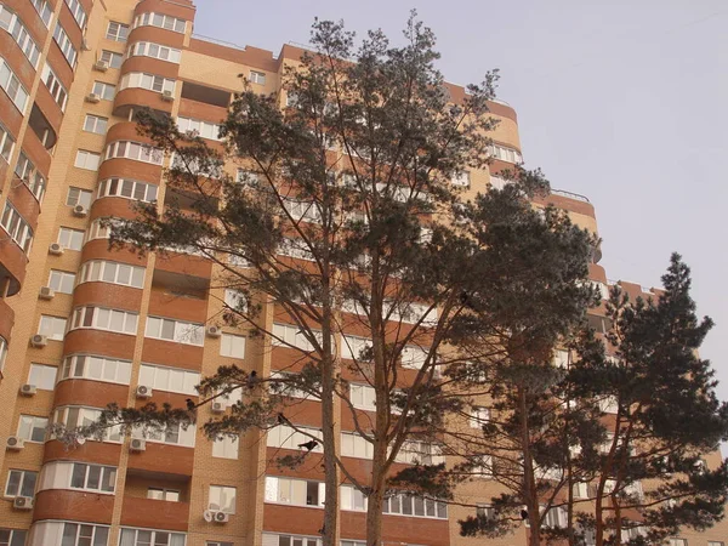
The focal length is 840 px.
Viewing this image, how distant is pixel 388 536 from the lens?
28562 mm

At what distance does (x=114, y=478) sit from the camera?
2669 cm

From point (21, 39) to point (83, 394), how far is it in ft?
36.9

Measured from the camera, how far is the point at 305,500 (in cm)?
2836

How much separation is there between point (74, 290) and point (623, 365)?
19.1m

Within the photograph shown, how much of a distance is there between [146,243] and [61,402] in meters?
12.5

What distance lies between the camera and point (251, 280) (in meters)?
18.1

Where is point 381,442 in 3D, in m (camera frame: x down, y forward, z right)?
(3.32, 16.55, 0.35)

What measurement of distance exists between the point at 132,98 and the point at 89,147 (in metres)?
2.86

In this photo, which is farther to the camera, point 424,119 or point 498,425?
point 498,425

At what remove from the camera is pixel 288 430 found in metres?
29.9

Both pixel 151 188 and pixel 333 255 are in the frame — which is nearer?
pixel 333 255

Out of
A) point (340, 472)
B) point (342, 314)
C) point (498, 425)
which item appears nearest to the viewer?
point (342, 314)

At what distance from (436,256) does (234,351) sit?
15809mm

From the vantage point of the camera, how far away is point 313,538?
27.8 meters

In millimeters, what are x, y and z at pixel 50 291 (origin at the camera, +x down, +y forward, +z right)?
(661, 29609, -11023)

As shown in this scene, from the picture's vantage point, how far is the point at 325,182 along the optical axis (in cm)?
1842

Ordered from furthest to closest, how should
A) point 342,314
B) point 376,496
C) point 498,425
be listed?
point 498,425
point 342,314
point 376,496

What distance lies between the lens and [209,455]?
28.5 m

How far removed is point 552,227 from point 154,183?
66.8 feet

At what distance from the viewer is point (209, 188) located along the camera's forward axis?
1855 centimetres

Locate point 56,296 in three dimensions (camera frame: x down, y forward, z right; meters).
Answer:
(0.84, 29.92, -10.92)

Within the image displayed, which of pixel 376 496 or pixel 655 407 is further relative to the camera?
pixel 655 407
